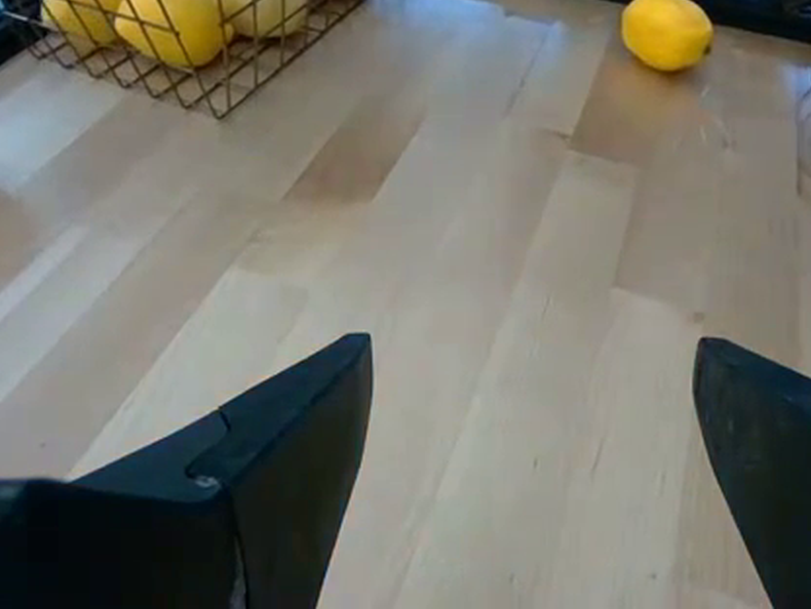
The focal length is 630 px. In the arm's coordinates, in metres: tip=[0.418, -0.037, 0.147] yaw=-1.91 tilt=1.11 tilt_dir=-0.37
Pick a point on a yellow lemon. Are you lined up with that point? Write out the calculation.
Yellow lemon: at (665, 24)
Going straight down, the gripper lands: below the picture
Offset right in the picture ≈ 0.130 m
Offset up in the picture ≈ 0.351 m
Picture right, in the arm's axes = (cos(yaw), sin(yaw)) = (cos(-1.91), sin(-1.91)) = (-0.333, -0.943)
Picture up, in the arm's axes = (-sin(yaw), cos(yaw)) = (0.943, -0.333)
Move = offset right * picture right + offset up * picture up = 0.130 * (-0.333, -0.943) + 0.351 * (0.943, -0.333) = (0.288, -0.239) m
New position = tip + move = (0.418, -0.037) + (0.288, -0.239) = (0.706, -0.276) m
Distance to move = sqrt(0.288^2 + (-0.239)^2) = 0.374 m
Lined up (within 0.02 m)? 0.374 >= 0.02, so no
